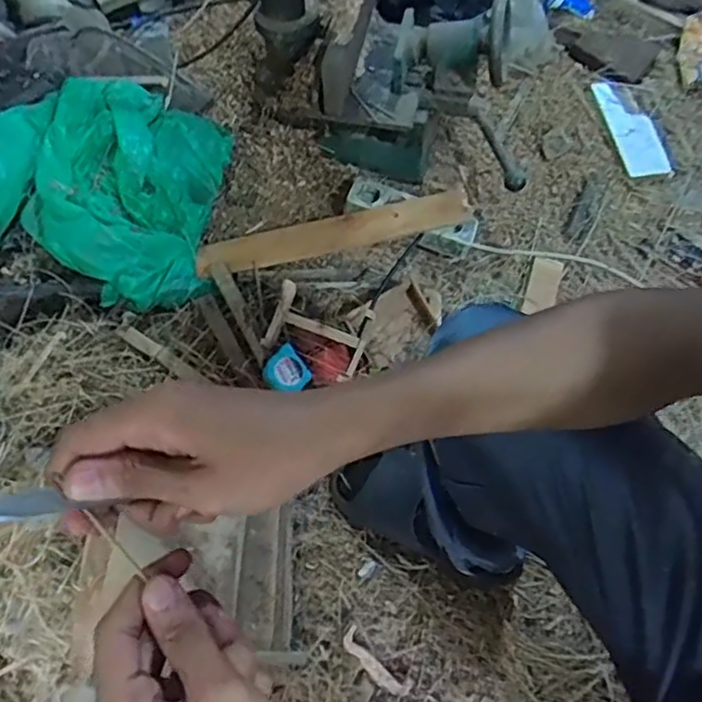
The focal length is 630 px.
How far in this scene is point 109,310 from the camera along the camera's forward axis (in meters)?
0.877

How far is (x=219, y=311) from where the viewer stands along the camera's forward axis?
89.6 cm

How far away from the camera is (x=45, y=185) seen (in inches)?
32.27

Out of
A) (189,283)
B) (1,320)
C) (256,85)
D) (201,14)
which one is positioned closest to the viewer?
(1,320)

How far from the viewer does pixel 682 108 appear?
117.3 centimetres

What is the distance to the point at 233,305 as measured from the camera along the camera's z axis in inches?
35.18

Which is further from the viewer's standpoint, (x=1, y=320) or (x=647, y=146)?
(x=647, y=146)

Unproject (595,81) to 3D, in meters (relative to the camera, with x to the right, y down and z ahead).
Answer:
(0.449, -0.493, 1.163)

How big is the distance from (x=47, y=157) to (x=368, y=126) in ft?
1.441

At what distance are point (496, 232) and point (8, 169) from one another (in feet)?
2.316

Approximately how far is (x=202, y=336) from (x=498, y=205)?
52.1 centimetres

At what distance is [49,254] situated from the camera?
84.3cm

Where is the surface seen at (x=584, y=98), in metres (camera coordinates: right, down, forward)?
(0.426, -0.459, 1.155)

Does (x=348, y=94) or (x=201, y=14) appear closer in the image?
(x=348, y=94)

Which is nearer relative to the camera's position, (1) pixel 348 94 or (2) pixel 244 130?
(1) pixel 348 94

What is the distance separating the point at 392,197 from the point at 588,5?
0.721 metres

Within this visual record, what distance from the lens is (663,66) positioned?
121.6cm

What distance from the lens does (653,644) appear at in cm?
40.5

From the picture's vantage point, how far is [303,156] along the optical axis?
3.282 ft

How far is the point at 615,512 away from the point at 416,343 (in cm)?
52.0

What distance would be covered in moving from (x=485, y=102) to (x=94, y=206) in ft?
2.269

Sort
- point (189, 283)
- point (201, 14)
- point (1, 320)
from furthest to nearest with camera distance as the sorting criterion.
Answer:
1. point (201, 14)
2. point (189, 283)
3. point (1, 320)

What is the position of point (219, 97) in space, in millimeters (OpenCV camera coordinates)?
(-221, -427, 1070)
